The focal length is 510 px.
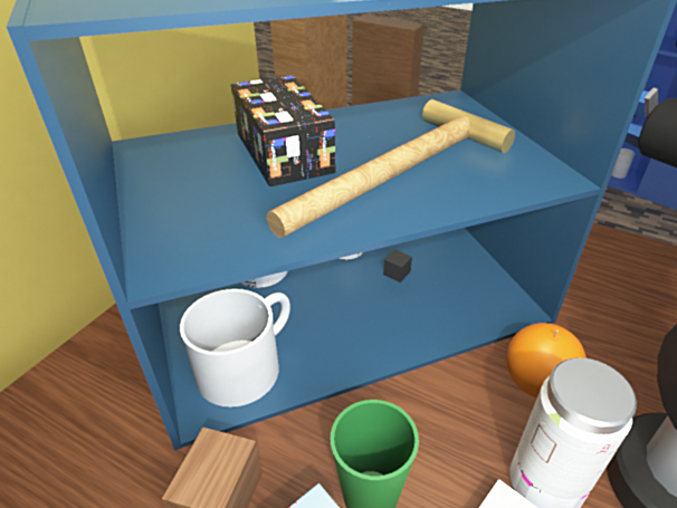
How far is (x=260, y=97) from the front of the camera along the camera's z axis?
52.9 cm

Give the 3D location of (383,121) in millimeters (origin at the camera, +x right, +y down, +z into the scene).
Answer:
(56, -162, 625)

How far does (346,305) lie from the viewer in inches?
25.58

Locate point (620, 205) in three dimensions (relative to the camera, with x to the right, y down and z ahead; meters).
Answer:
(1.216, -0.207, 2.149)

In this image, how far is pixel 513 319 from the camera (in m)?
0.626

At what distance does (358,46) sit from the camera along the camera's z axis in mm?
2511

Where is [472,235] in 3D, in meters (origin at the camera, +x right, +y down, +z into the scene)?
(0.201, -0.028, 0.760)

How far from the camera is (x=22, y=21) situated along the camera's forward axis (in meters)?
0.268

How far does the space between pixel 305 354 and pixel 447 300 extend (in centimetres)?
19.7

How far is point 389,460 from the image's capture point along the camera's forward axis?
1.517 feet

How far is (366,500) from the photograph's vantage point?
410 mm

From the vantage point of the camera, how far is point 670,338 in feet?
1.295

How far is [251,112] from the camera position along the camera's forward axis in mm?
501

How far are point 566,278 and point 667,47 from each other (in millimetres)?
1865

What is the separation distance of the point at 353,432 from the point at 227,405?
158mm
